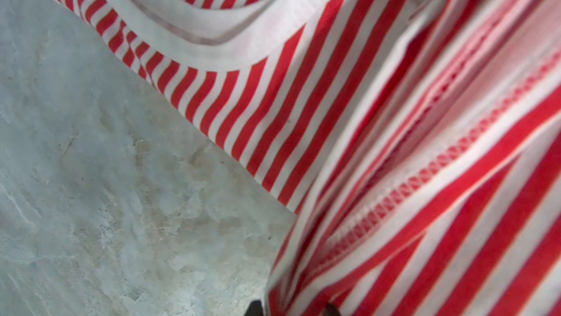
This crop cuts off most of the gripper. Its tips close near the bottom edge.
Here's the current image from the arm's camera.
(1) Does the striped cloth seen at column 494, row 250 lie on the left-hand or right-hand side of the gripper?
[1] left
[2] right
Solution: [2]
